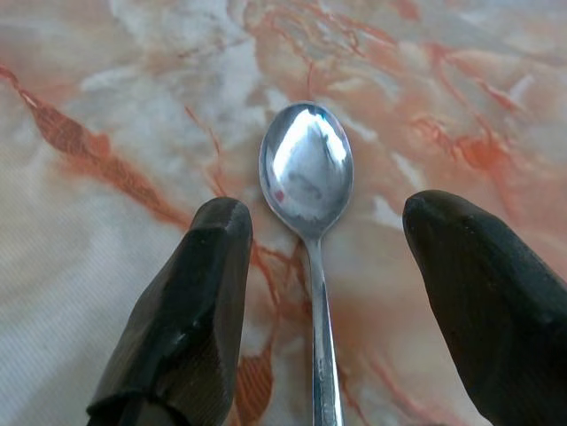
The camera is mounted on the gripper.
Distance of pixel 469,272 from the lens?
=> Depth: 7.0 cm.
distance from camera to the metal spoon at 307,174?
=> Looks like 15.1 cm.
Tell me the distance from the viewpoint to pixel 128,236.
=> Its depth is about 14.4 cm.
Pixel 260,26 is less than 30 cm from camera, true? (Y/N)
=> Y.
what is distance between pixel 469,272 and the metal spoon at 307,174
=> It's about 9.0 cm.
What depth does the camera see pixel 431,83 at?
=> Roughly 20.9 cm.
